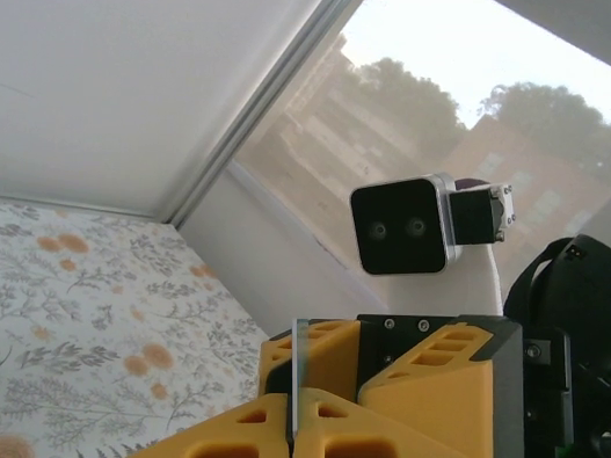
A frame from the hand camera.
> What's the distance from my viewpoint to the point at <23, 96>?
approx. 56.5 centimeters
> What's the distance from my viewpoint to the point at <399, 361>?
approx. 13.4 centimeters
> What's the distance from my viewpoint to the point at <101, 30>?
approx. 58.1 centimeters
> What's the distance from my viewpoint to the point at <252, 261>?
approx. 90.1 centimeters
